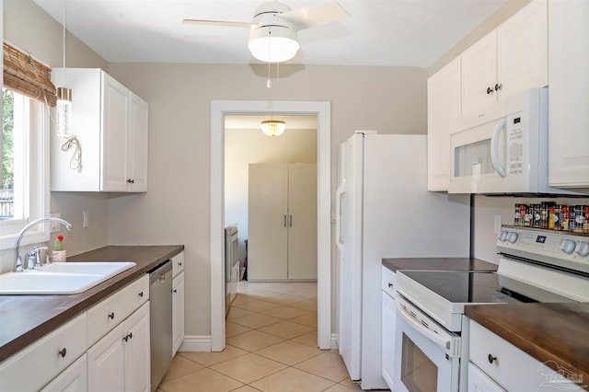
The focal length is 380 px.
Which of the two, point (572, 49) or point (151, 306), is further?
point (151, 306)

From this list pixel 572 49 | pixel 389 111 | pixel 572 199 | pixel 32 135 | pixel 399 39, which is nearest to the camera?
pixel 572 49

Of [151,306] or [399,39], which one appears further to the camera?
[399,39]

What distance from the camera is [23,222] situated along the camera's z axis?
2.18 meters

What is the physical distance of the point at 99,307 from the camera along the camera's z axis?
5.42 feet

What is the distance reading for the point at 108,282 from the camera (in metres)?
1.77

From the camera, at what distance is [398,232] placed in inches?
101

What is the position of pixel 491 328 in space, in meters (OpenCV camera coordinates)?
(0.68, 0.45, 1.31)

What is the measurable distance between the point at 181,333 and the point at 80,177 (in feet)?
5.02

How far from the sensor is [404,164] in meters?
2.57

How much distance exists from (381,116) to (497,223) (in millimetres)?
1374

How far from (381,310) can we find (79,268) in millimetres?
1904

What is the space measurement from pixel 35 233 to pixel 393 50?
9.07ft

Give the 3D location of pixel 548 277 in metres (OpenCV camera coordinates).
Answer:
(1.13, 0.36, 1.69)

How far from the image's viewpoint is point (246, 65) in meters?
3.27

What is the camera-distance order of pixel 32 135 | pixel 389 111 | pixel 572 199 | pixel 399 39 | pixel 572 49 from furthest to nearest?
pixel 389 111 > pixel 399 39 > pixel 32 135 > pixel 572 199 > pixel 572 49

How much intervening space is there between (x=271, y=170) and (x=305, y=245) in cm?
124

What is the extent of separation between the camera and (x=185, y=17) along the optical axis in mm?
2436

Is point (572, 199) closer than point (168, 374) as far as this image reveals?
Yes

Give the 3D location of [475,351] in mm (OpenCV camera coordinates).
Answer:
(687, 593, 1445)

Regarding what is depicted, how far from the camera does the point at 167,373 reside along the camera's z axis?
9.26 ft

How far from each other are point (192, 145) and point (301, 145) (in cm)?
331

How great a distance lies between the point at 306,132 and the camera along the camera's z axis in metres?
6.38
